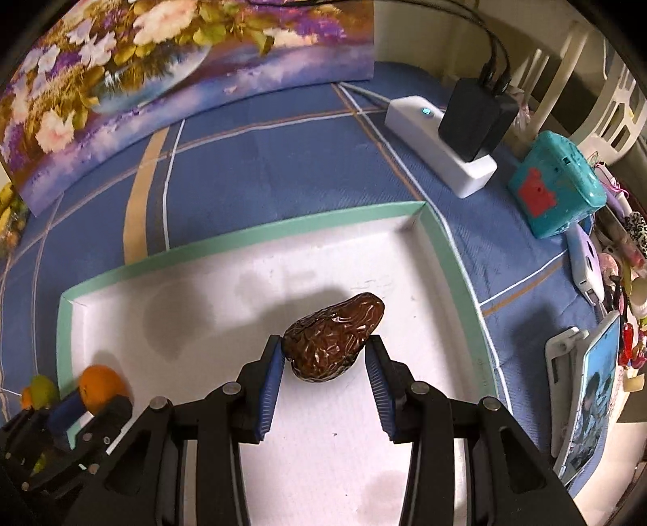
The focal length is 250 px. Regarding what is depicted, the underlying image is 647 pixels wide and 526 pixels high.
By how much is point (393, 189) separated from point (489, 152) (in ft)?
0.316

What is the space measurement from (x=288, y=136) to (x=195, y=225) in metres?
0.115

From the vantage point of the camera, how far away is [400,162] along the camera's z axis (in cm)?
18.8

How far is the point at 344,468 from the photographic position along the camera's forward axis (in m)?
0.110

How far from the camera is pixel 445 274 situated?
0.135 metres

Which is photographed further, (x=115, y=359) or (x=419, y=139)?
(x=419, y=139)

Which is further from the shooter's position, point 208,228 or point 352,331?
point 208,228

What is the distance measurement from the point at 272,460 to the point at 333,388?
57 mm

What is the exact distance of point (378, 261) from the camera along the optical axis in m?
0.154

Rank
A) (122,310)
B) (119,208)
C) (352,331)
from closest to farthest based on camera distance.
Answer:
(352,331), (122,310), (119,208)

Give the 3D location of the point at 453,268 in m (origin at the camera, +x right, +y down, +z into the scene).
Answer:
(0.075, -0.005, 0.128)

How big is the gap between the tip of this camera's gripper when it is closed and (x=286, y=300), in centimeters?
3.5

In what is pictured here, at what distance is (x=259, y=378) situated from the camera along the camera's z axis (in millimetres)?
82

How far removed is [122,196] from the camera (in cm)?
17.4

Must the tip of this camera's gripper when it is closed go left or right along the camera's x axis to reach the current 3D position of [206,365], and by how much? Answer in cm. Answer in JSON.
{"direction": "left", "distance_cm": 7.0}

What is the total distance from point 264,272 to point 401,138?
0.177 meters

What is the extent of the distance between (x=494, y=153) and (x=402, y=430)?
0.959ft

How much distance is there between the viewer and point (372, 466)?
11.0 centimetres

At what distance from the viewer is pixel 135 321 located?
5.41 inches

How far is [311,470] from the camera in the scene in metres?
0.110

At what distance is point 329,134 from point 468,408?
0.735 ft

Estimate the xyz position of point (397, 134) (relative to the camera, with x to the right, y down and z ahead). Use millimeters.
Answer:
(72, -138, 202)

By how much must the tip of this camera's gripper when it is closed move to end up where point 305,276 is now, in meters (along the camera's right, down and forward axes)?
(-0.011, -0.037, 0.021)

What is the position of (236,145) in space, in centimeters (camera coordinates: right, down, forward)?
(-7.7, -12.0, 19.2)

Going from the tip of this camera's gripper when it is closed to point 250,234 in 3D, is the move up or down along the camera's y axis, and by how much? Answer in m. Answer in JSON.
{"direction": "up", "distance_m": 0.061}

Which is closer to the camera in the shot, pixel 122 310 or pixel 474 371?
pixel 474 371

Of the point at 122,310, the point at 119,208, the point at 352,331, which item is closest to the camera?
the point at 352,331
